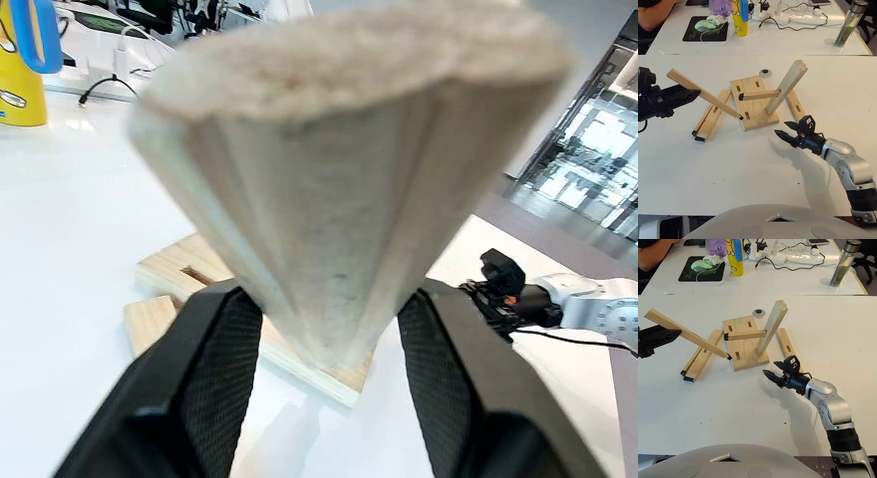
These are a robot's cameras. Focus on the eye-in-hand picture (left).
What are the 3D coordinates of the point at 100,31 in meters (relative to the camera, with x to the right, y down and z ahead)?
(-0.757, -0.772, 1.002)

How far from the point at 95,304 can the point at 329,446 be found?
0.236 meters

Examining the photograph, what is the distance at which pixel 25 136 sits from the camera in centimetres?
43.2

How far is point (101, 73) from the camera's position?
0.616 metres

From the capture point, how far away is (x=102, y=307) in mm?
267

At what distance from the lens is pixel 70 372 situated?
221 mm

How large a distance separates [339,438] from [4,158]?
0.522 m

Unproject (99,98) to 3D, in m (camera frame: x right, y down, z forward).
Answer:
(-0.456, -0.327, 0.607)

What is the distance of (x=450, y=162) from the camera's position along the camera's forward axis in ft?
0.144

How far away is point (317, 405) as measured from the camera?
0.872 feet

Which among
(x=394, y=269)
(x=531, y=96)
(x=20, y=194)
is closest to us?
(x=531, y=96)

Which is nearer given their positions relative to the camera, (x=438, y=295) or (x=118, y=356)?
(x=438, y=295)

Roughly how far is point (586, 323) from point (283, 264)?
0.425 metres

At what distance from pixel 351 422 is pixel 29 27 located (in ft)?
2.007

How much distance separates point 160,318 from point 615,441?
52.5 centimetres

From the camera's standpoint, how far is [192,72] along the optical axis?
4.2 centimetres

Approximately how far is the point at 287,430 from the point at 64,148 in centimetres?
50.2

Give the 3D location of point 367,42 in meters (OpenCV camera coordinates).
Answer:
(0.006, -0.030, 0.042)

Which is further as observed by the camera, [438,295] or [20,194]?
[20,194]

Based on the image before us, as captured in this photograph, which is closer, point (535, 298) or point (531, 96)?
point (531, 96)

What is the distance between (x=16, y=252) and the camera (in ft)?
0.921

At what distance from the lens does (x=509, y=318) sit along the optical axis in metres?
0.327

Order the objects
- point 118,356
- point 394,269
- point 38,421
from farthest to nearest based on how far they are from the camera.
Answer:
point 118,356
point 38,421
point 394,269
